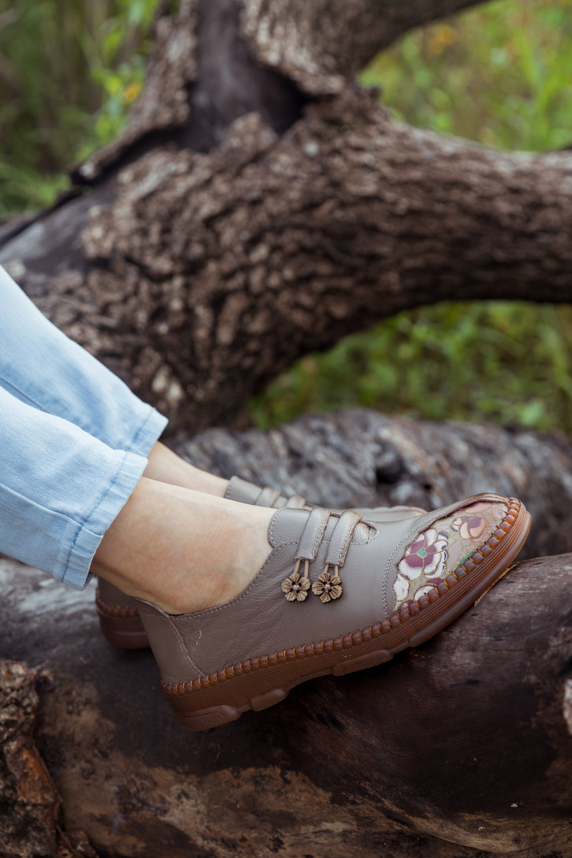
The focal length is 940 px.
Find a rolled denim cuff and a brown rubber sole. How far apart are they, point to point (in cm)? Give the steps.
Rolled denim cuff: at (97, 523), depth ≈ 58.5 cm
Brown rubber sole: at (354, 645), depth ≈ 57.4 cm
Gap in the image plane ≈ 17.5 cm
Depth gap = 58.5 − 57.4 = 1.1 cm
Total distance = √(gap in the image plane² + depth gap²) = √(17.5² + 1.1²) = 17.5 cm
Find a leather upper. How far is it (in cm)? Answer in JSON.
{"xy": [292, 618], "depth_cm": 59.2}
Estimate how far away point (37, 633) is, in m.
0.731
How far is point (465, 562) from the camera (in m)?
0.567
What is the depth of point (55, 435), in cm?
58.9
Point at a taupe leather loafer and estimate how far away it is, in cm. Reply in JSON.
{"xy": [331, 604], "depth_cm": 58.6}
